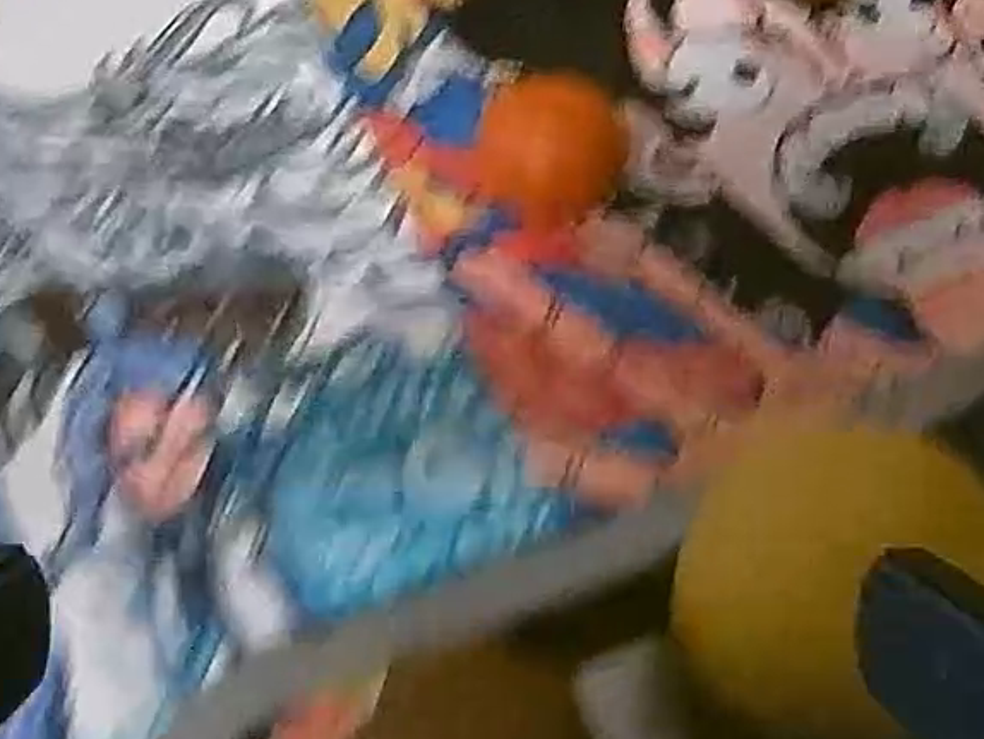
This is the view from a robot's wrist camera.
- What's the small orange fruit @ <551, 132>'s width? (in mm)
= 34
